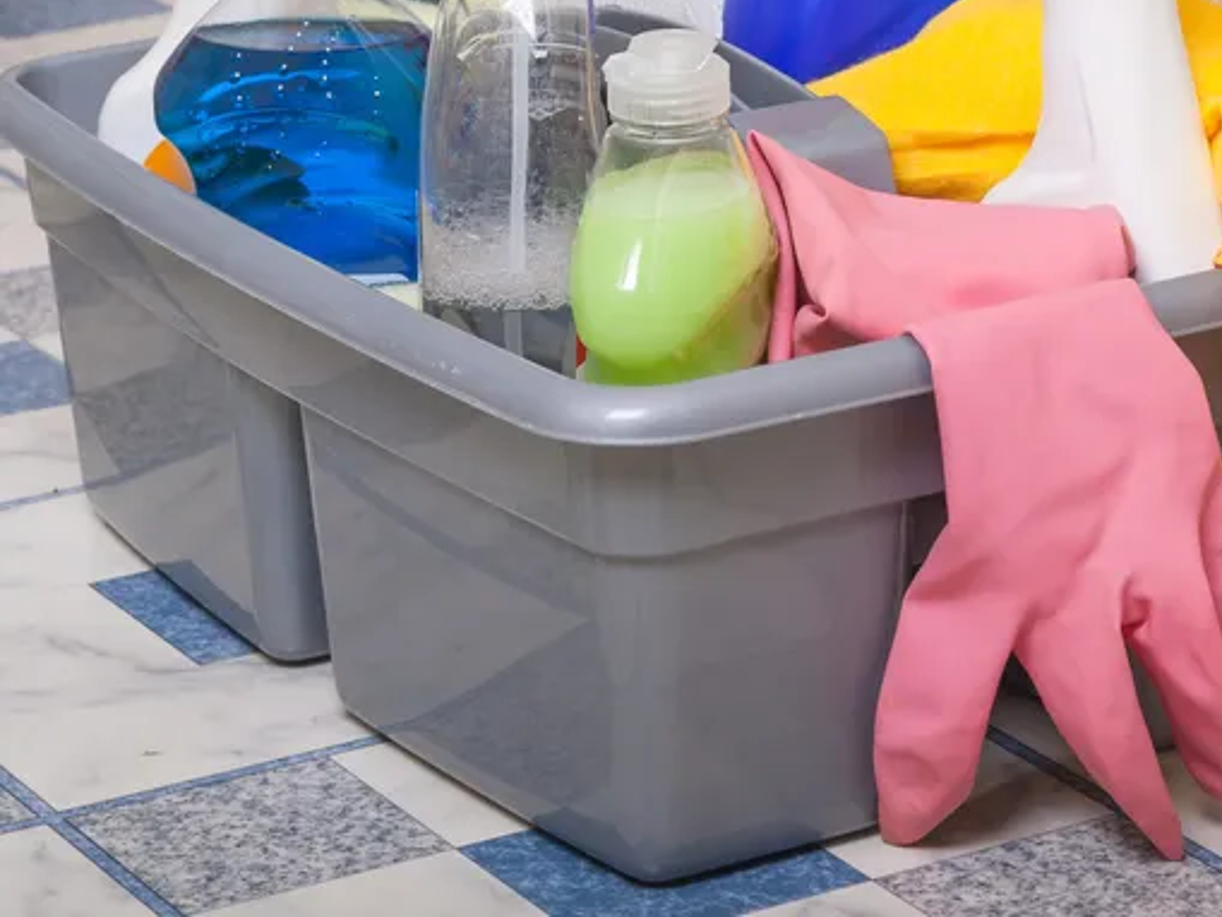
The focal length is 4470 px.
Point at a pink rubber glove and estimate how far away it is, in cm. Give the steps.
Position in the image: (1033, 490)
Endpoints: (925, 202), (1170, 850)
Size in the image = √((1170 - 925)² + (850 - 202)²) = 693 px
True size ≈ 22.0 cm
Depth = focal length × true size / size in the image = 4470 × 22.0 / 693 = 141.9 cm
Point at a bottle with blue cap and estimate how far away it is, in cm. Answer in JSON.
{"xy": [514, 18], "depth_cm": 146.7}
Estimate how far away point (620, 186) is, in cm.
141.8
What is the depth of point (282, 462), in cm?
157.3
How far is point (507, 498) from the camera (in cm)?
142.3
